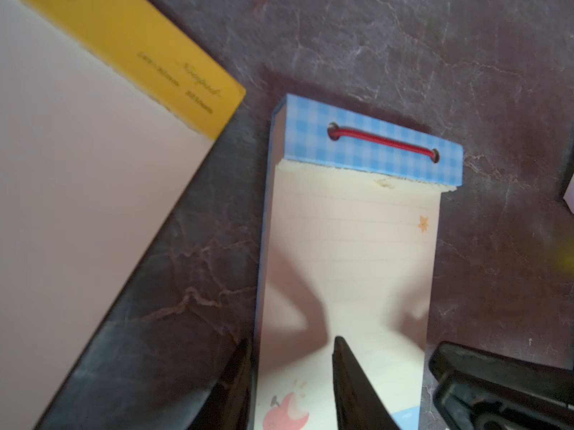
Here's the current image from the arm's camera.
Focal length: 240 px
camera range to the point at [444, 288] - 0.143 metres
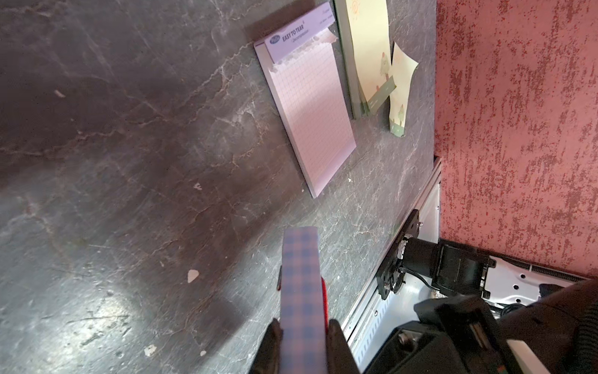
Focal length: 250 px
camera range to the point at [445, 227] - 0.782 metres
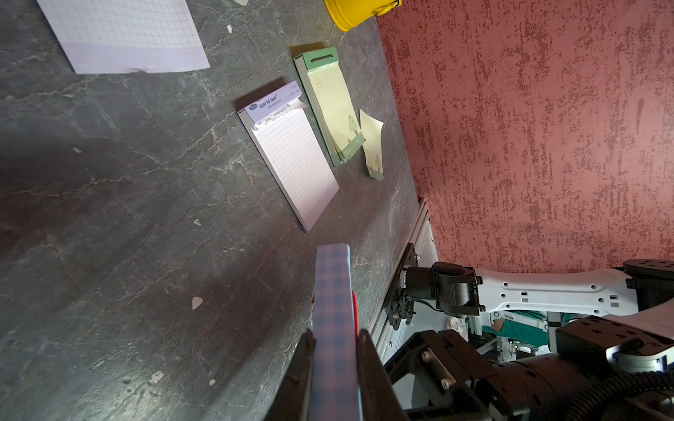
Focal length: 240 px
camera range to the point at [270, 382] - 0.237 metres
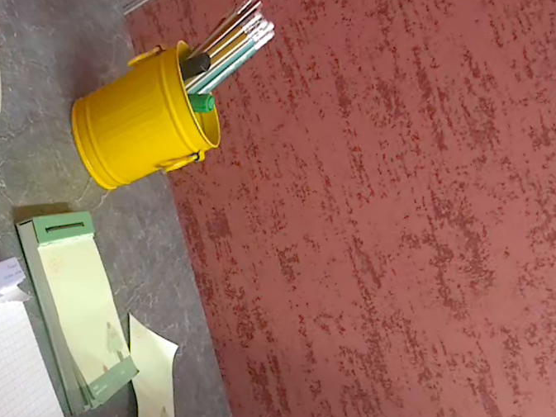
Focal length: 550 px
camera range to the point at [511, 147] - 0.754 metres
